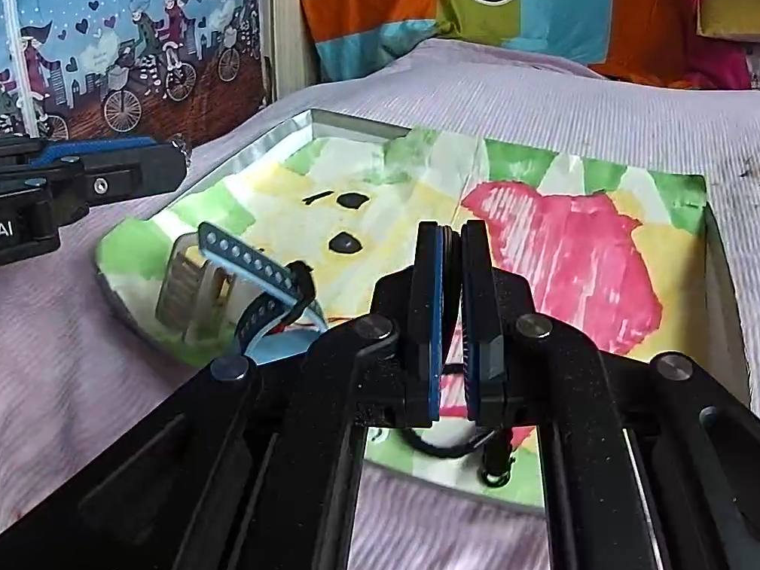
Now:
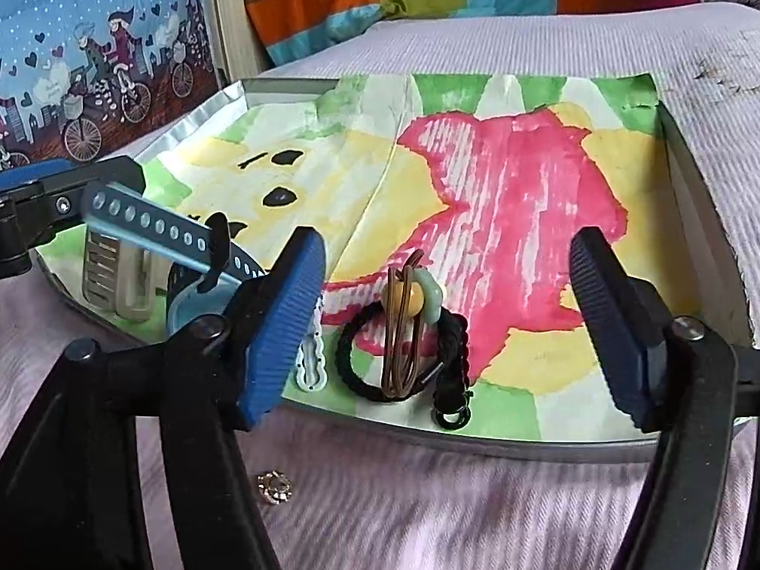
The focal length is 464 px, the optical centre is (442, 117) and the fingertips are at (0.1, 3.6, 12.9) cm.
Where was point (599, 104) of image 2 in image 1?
[652, 197]
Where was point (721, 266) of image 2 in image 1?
[736, 371]
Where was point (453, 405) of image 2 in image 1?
[497, 467]
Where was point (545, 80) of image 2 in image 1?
[607, 164]
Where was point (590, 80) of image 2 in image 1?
[648, 172]
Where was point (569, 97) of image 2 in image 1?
[626, 186]
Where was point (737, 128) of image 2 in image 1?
out of view
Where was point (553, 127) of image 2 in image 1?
[609, 213]
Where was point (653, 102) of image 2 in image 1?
[701, 202]
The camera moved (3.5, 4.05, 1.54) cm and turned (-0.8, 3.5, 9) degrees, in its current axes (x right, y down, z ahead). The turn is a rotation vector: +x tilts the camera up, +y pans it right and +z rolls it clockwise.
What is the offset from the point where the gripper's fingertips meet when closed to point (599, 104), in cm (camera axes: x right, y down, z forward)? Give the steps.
Same point in image 1: (652, 197)
Lens distortion: too large to triangulate
Estimated depth ≈ 31.3 cm
Right of the camera ≈ 11.0 cm
Down from the camera ≈ -0.9 cm
Offset = (right, down, depth) - fingertips = (11.0, -0.9, 31.3) - (0.1, 3.6, 12.9) = (10.9, -4.5, 18.4) cm
Would closing now pinch that exact spot? no
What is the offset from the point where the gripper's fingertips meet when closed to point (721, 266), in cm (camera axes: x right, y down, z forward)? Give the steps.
Same point in image 1: (736, 371)
Lens distortion: too large to triangulate
Estimated depth ≈ 17.4 cm
Right of the camera ≈ 12.6 cm
Down from the camera ≈ 6.7 cm
Offset = (right, down, depth) - fingertips = (12.6, 6.7, 17.4) - (0.1, 3.6, 12.9) = (12.5, 3.1, 4.5) cm
Would closing now pinch that exact spot? no
